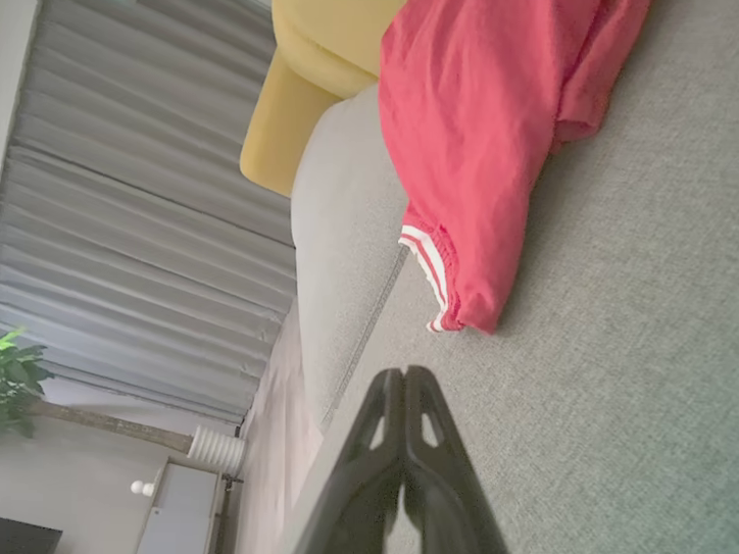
How far off is the spot at pixel (591, 427) from whoever took this picture in feet? Leave out the unit. -> 0.5
How far off is the spot at pixel (227, 438) from whoever took this picture in feet? Leave out the unit. -> 11.2
How far off is the spot at pixel (264, 355) from whoever took this picture in feet? Leave out the unit. -> 13.0
How far off is the spot at pixel (268, 227) from whoever took this picture in feet? Leave out the unit. -> 12.3
How far off is the spot at pixel (544, 15) from whoever took this picture in feet? Leave out the unit. -> 0.7
How far off is the spot at pixel (257, 497) from whoever took this picture in feet? Leave out the unit. -> 8.2
What depth does the camera see the spot at pixel (323, 105) at in feet? Leave out the unit. -> 8.9
